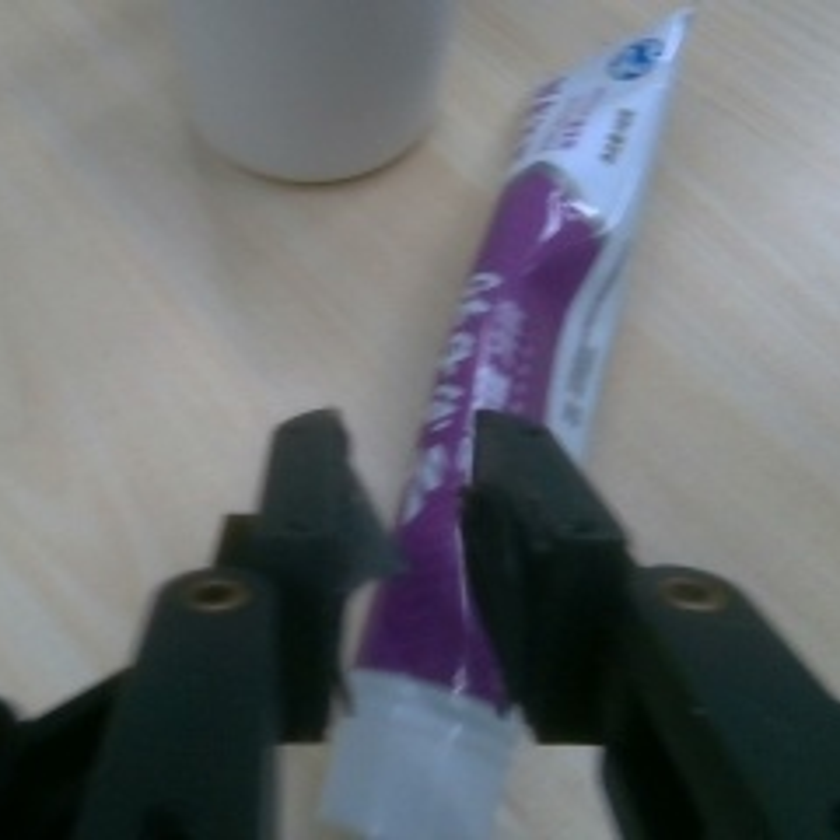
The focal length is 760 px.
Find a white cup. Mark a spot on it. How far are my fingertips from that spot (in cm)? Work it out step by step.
Where the fingertips would meet: at (394, 464), depth ≈ 11.2 cm
White cup: at (313, 71), depth ≈ 16.3 cm
Ahead = object depth - fingertip depth = 16.3 - 11.2 = 5.1 cm
Right of the fingertips ≈ -1.3 cm
Down from the fingertips ≈ -8.1 cm
Straight-line distance = √(ahead² + right² + down²) = √(5.1² + (-1.3)² + (-8.1)²) = 9.7 cm
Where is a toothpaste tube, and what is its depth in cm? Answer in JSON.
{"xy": [561, 201], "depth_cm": 15.9}
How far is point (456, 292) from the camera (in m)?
0.184
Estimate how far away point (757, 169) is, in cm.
20.1
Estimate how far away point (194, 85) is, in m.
0.185
